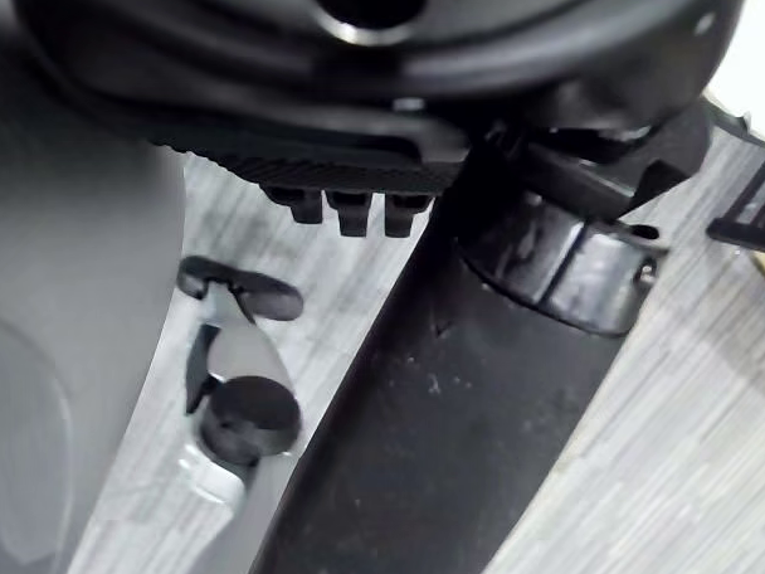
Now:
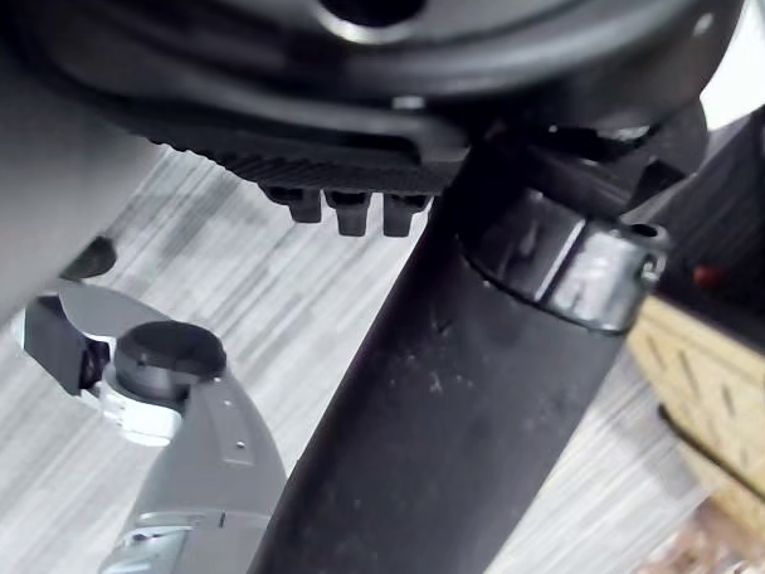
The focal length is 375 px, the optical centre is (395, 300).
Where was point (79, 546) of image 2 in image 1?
hidden
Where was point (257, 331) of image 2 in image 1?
hidden
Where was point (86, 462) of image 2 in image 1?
hidden
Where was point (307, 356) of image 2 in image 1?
hidden
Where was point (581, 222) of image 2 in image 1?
moved
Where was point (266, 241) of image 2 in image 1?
hidden
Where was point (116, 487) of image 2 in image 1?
hidden
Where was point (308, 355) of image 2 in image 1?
hidden
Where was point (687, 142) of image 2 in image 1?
on the gripper
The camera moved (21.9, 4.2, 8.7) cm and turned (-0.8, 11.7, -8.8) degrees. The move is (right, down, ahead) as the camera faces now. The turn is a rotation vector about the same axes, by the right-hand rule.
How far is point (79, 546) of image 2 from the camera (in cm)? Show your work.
Same point in image 1: hidden, so can't triangulate
Estimated depth ≈ 89.3 cm
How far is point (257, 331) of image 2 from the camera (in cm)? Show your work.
Same point in image 1: hidden, so can't triangulate
Estimated depth ≈ 78.1 cm
